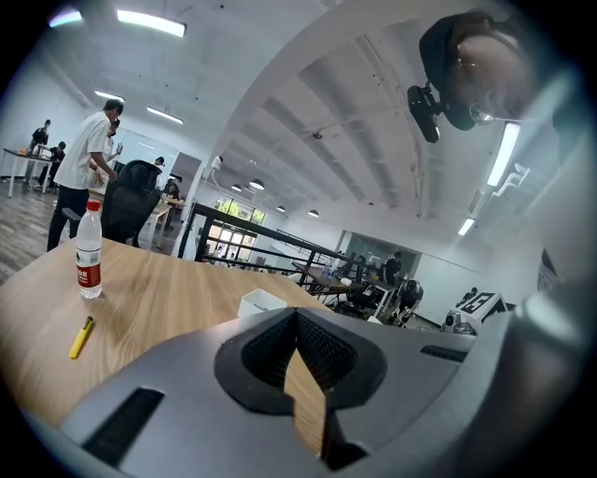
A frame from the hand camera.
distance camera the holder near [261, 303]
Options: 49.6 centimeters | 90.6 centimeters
49.6 centimeters
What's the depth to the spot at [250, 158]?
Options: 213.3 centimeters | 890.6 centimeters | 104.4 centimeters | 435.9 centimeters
435.9 centimeters
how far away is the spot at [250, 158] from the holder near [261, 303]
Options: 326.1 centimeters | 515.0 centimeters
515.0 centimeters
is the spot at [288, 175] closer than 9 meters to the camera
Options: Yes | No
Yes
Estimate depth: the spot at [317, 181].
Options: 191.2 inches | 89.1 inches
191.2 inches
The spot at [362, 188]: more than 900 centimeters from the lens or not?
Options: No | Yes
No
